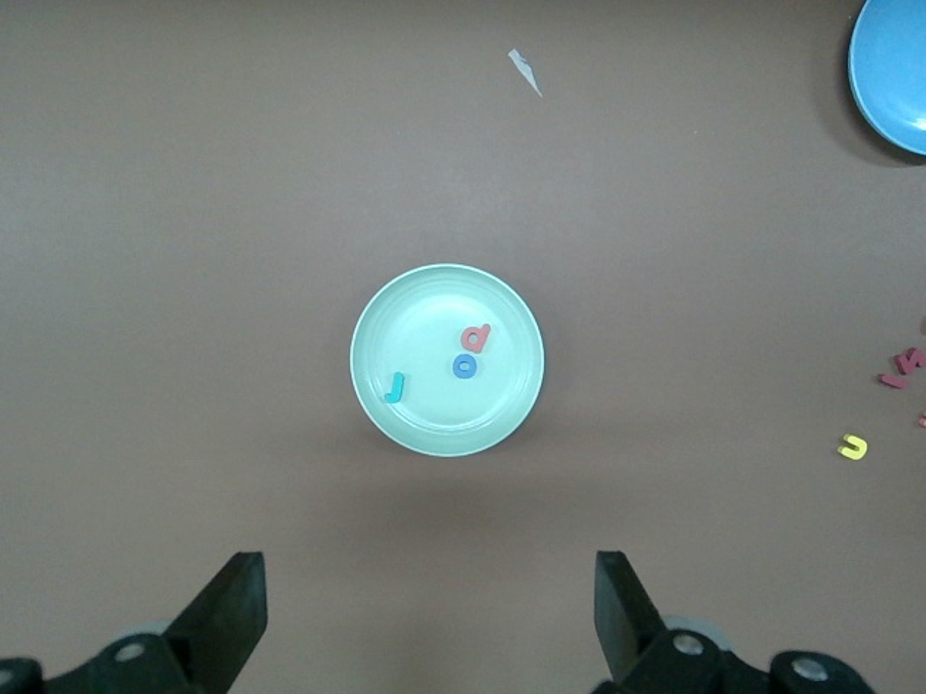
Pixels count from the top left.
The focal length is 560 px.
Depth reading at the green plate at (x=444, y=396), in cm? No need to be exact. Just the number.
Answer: 59
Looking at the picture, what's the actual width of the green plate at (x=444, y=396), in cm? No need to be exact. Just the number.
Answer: 20
